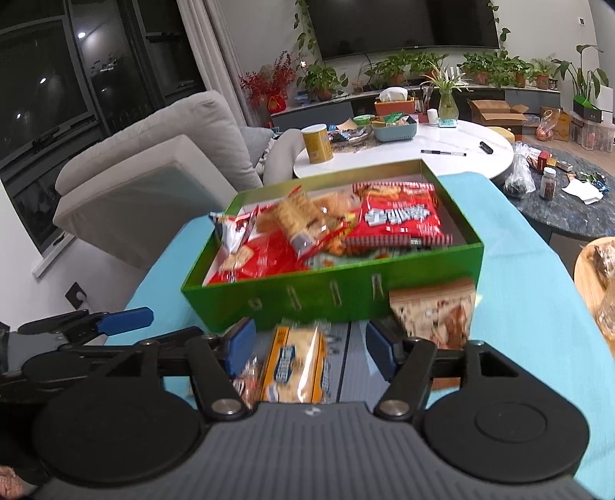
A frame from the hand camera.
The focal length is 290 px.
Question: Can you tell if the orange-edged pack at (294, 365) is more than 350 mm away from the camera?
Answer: no

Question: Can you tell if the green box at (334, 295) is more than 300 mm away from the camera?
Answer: no

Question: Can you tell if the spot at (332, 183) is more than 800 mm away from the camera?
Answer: no

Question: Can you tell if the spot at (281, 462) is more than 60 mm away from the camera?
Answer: no

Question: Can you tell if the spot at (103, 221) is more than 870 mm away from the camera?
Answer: no

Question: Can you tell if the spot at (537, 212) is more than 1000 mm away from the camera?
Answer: no

